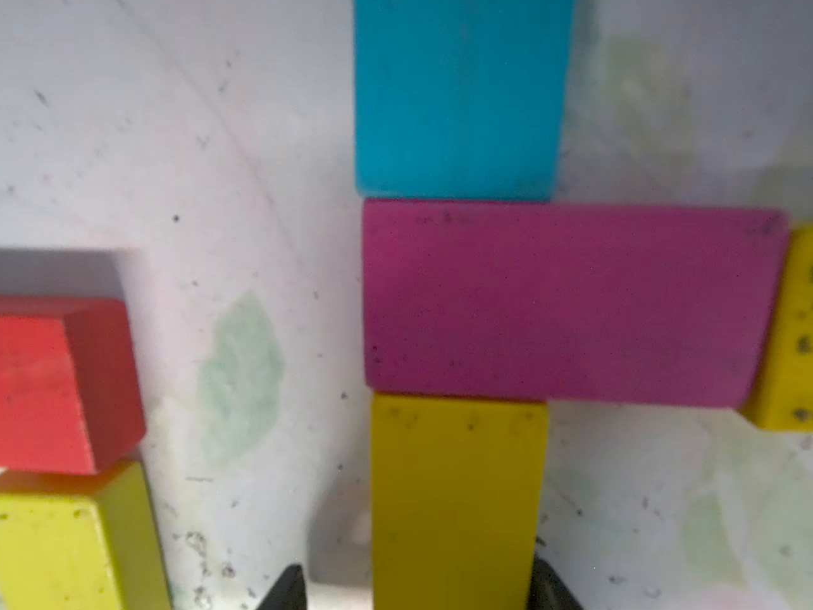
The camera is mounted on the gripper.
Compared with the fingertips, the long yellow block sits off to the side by 1.0 cm right.
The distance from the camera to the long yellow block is 7.5 cm.
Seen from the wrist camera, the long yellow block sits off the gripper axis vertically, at 2.6 cm up.
